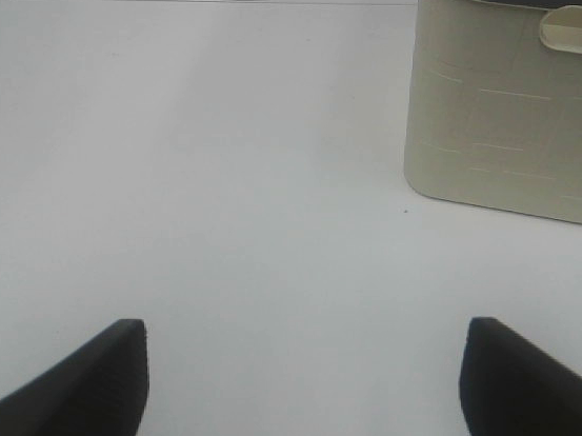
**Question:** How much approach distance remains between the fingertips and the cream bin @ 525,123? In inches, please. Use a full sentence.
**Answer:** Moving straight along its axis, the tool tip reaches the level of the cream bin @ 525,123 after 10.4in.

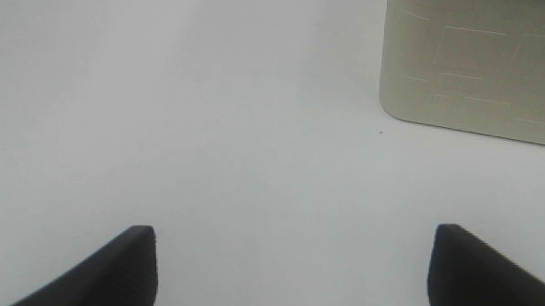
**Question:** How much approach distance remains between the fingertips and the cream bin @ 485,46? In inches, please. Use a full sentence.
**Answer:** Moving straight along its axis, the tool tip reaches the level of the cream bin @ 485,46 after 10.2in.

